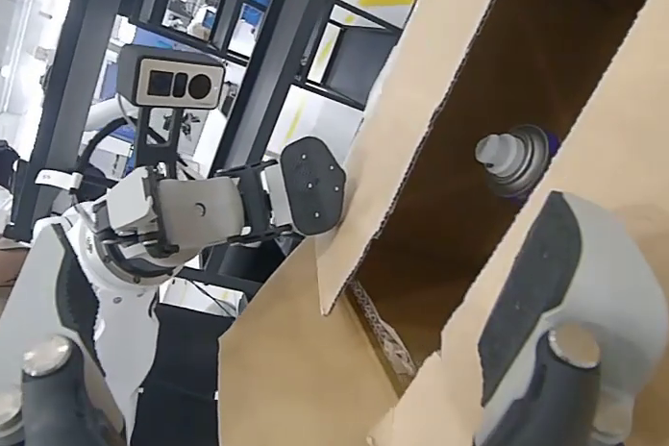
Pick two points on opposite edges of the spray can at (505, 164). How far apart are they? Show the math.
True span ≈ 4.0 cm
Endpoints: (491, 187), (532, 125)
Apparent span = √((532 - 491)² + (187 - 125)²) = 74 px
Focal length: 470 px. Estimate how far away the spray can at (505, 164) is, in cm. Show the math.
Distance = focal length · true span / apparent span = 470 · 4.0 / 74 = 25.4 cm
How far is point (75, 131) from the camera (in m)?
0.84
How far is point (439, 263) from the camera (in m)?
0.33
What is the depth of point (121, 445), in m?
0.07
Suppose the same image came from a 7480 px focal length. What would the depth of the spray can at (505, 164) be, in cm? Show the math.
Distance = focal length · true span / apparent span = 7480 · 4.0 / 74 = 404.3 cm
